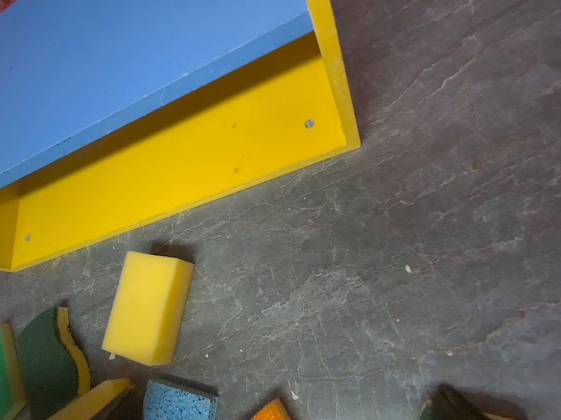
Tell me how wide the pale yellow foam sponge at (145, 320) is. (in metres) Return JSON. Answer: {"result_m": 0.074}
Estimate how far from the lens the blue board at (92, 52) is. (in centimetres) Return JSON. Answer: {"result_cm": 22.9}
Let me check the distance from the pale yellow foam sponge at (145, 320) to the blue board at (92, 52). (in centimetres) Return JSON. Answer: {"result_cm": 22.0}
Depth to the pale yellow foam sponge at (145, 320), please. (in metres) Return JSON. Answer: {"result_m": 0.295}
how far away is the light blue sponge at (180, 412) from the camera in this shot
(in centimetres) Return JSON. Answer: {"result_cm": 27.6}
